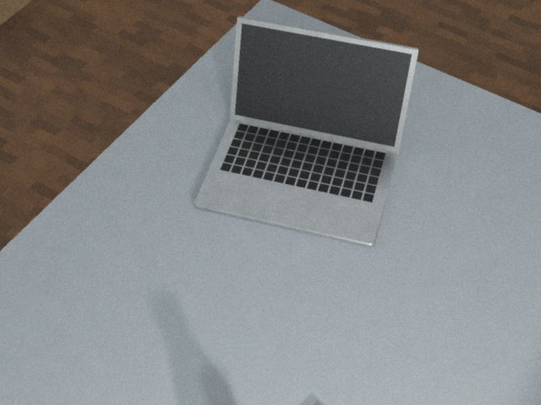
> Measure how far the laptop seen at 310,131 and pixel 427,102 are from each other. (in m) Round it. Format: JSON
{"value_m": 0.2}
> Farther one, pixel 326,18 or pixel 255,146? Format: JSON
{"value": "pixel 326,18"}
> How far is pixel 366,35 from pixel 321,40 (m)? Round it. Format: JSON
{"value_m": 1.4}
